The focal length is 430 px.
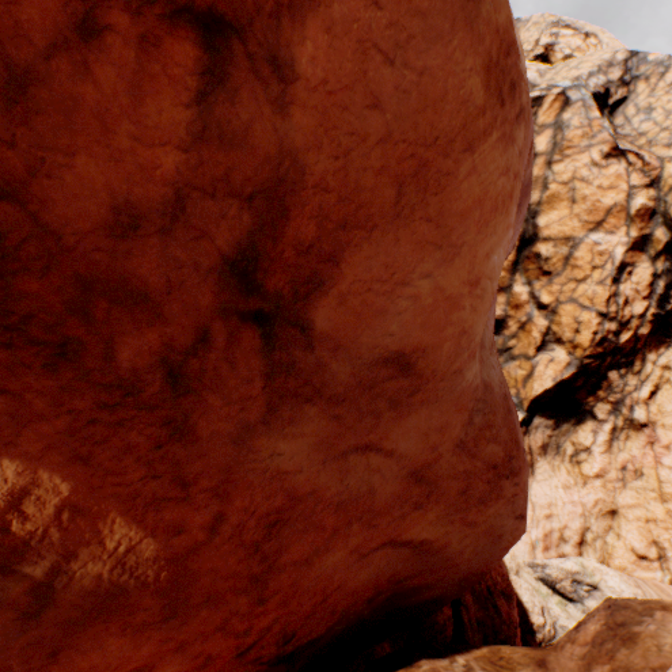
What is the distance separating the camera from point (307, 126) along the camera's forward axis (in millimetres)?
2466

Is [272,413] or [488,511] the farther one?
[488,511]

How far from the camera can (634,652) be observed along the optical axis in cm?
417

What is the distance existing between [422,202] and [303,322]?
46.6 inches

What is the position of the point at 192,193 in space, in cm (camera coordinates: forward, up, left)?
(235, 74, 75)

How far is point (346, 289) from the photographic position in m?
3.14

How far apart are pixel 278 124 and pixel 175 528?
2464 millimetres

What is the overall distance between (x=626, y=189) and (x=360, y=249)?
71.2 ft

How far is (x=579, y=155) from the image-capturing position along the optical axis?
20.1m

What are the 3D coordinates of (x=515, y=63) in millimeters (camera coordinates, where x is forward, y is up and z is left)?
(3395, 2035, -1350)

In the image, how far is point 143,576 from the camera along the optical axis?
261 cm

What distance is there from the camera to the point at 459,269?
3550 millimetres

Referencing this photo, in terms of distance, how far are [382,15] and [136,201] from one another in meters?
1.60

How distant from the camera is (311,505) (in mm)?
3415

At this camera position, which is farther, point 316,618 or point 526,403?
point 526,403

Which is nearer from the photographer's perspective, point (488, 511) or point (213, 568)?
point (213, 568)

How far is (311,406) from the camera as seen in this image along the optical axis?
3239 millimetres

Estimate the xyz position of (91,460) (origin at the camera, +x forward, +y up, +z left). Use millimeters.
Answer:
(2357, -689, 1334)

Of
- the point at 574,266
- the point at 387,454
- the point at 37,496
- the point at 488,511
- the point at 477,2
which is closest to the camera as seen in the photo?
the point at 37,496

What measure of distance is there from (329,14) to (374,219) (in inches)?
43.5

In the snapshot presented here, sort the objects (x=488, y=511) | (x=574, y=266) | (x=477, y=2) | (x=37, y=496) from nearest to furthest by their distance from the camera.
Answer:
1. (x=37, y=496)
2. (x=477, y=2)
3. (x=488, y=511)
4. (x=574, y=266)

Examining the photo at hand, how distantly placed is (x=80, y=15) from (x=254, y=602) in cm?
372

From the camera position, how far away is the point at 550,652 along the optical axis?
475cm
